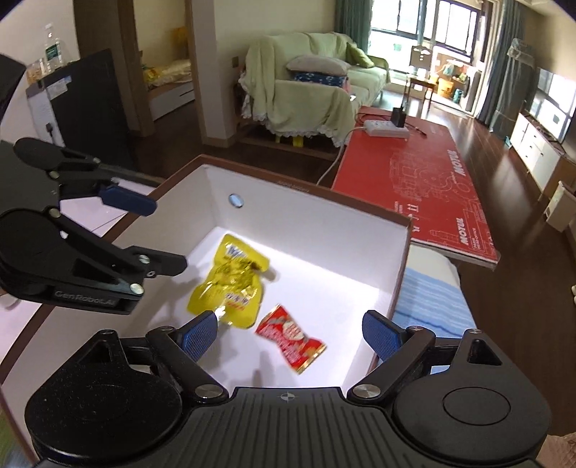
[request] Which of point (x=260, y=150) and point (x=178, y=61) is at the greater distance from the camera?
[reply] point (x=178, y=61)
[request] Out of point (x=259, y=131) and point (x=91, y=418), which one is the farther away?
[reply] point (x=259, y=131)
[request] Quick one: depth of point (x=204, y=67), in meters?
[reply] ~1.62 metres
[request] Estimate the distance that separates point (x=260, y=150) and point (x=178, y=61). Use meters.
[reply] ~2.66 metres
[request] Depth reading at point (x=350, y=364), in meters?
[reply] ~0.24 metres
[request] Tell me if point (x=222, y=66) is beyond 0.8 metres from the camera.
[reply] yes
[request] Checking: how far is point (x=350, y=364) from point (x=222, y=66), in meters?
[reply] ~2.08 metres
